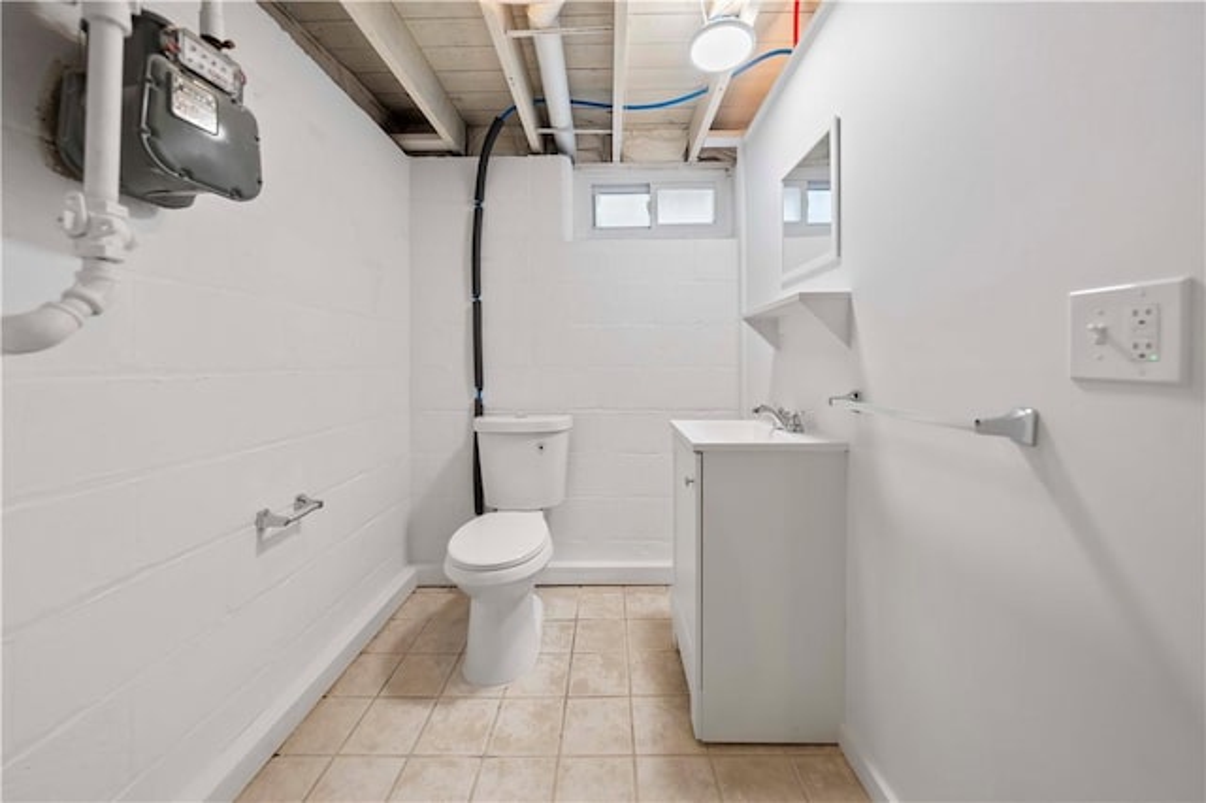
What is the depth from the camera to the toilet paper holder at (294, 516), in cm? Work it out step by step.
Edge pixels: (255, 528), (322, 500)
Physical size parallel to the image plane ≈ 21.1 cm
Apparent size = √((322 − 255)² + (528 − 500)²) = 73 px
Focal length ≈ 500 px
Distance from the camera = focal length × physical size ÷ apparent size = 500 × 21.1 ÷ 73 = 144.5 cm
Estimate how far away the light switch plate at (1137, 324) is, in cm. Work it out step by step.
Edge pixels: (1069, 330), (1190, 330)
Physical size parallel to the image plane ≈ 14.8 cm
Apparent size = 1190 − 1069 = 121 px
Distance from the camera = focal length × physical size ÷ apparent size = 500 × 14.8 ÷ 121 = 61.2 cm
